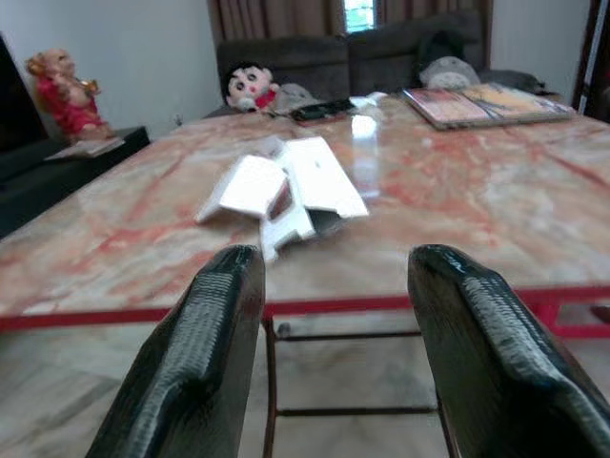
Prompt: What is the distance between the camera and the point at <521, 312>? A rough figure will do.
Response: Around 6 cm.

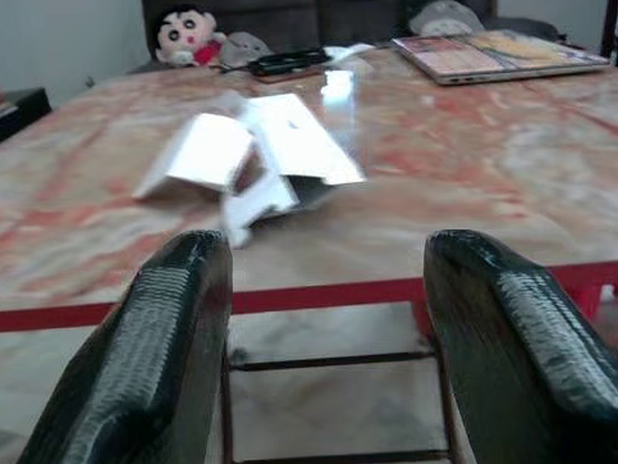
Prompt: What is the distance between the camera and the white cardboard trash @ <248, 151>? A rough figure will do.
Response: Around 48 cm.

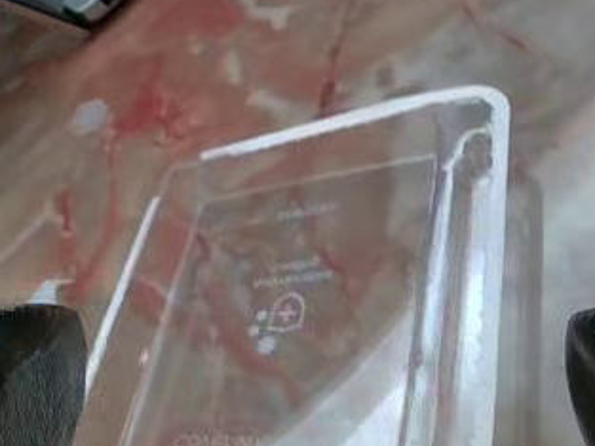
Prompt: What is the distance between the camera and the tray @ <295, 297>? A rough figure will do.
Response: Around 21 cm.

